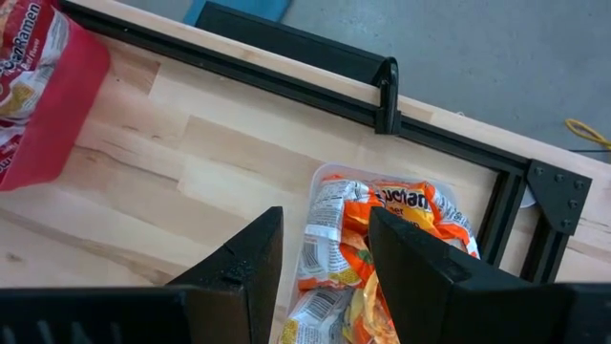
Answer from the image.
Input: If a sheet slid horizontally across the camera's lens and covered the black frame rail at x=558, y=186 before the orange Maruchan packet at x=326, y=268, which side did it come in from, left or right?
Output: right
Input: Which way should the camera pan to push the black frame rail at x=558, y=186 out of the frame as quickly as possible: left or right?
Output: left
